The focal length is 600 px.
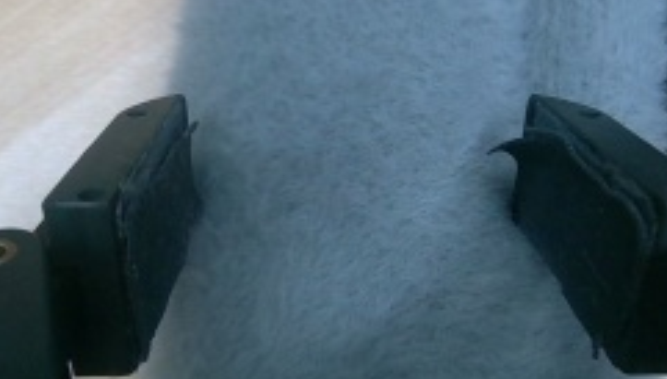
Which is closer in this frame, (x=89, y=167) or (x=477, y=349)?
(x=89, y=167)

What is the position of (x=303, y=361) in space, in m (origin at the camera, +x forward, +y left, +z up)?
(0.109, 0.006, -0.030)

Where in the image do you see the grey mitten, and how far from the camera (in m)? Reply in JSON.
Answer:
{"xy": [366, 164], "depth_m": 0.122}

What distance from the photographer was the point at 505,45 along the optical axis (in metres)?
0.130

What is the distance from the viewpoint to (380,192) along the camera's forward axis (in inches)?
4.74

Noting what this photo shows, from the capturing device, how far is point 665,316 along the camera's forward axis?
0.078 meters

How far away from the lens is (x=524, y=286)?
11.4 cm

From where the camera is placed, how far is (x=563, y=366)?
110mm

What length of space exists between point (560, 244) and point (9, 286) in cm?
7.8

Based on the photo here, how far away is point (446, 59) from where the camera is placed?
0.423 feet

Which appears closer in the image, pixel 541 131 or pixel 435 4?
pixel 541 131

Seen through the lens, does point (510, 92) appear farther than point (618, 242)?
Yes

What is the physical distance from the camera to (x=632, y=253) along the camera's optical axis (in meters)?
0.078

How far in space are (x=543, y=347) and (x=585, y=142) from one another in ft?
0.133

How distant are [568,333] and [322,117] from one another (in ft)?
0.205

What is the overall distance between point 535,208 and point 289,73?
0.190ft

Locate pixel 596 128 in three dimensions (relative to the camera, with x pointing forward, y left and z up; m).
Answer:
(0.093, -0.040, 0.009)

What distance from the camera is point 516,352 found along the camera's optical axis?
0.109 meters
